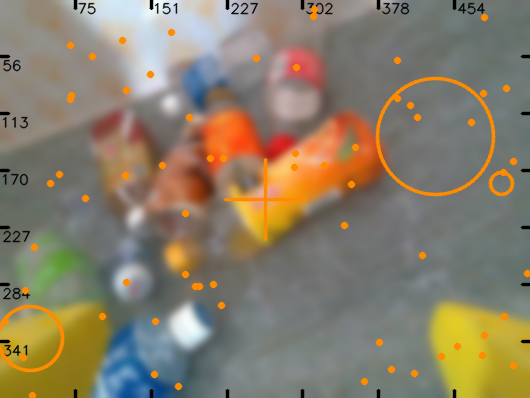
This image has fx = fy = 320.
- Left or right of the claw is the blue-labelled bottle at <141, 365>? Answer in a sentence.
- To reach the blue-labelled bottle at <141, 365>, the hand has to go left.
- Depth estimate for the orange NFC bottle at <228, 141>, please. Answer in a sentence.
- The orange NFC bottle at <228, 141> sits 30.8 cm from the camera.
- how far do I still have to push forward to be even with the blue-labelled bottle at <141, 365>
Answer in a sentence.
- The approach depth from the fingertips to the blue-labelled bottle at <141, 365> is about 8.0 cm.
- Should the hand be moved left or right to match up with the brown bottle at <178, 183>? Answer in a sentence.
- Relative to the end effector, the brown bottle at <178, 183> falls on the left.
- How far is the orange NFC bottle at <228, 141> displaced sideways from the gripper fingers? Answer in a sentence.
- The side-to-side move that centers the gripper on the orange NFC bottle at <228, 141> is 3.9 cm left.
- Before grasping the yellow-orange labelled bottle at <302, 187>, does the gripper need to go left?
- no
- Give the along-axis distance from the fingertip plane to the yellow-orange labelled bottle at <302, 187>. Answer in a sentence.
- Counting only the direction the gripper points, the yellow-orange labelled bottle at <302, 187> is ahead of the jaw tips by 16.6 cm.
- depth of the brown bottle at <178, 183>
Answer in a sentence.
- Relative to the camera, the brown bottle at <178, 183> sits at a depth of 30.6 cm.
